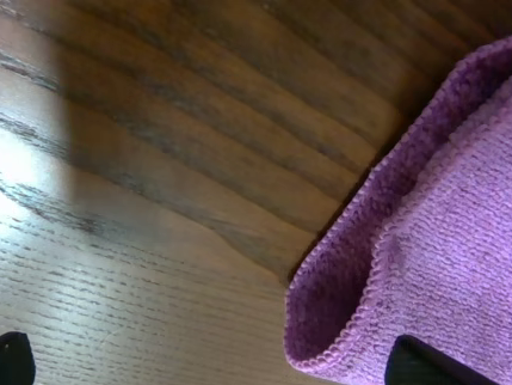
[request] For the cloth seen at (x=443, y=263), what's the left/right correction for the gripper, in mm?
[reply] right: 78
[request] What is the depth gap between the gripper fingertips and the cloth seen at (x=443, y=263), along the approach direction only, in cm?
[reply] 3.4
